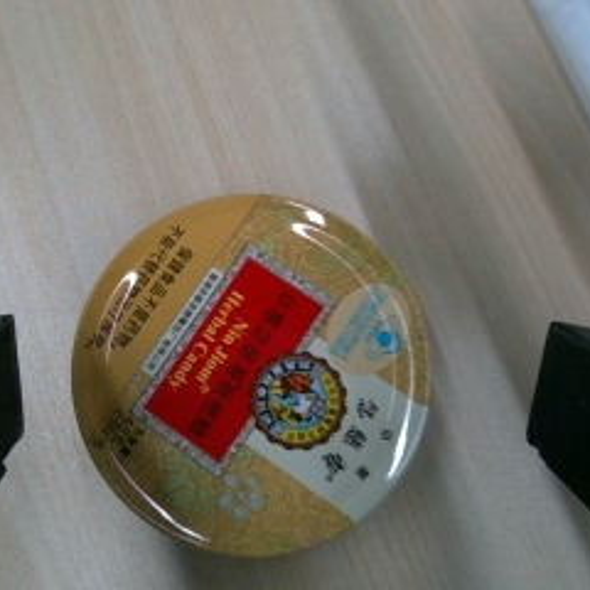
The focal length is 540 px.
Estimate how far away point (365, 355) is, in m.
0.103
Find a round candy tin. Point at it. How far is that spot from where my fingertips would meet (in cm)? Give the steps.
Where the fingertips would meet: at (262, 325), depth ≈ 11.2 cm
Round candy tin: at (251, 369), depth ≈ 10.4 cm
Forward = object depth - fingertip depth = 10.4 - 11.2 = -0.8 cm
Right of the fingertips ≈ -0.3 cm
Down from the fingertips ≈ 0.8 cm
Distance = sqrt(forward^2 + right^2 + down^2) = sqrt((-0.8)^2 + (-0.3)^2 + 0.8^2) = 1.2 cm
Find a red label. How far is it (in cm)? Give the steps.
Location: (261, 315)
Edges: (183, 433), (286, 283)
Size in pixels = sqrt((286 - 183)^2 + (433 - 283)^2) = 182 px
Physical size ≈ 3.5 cm
Distance from the camera = focal length * physical size / size in pixels = 540 * 3.5 / 182 = 10.4 cm
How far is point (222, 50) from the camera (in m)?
0.143
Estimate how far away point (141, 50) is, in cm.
14.4
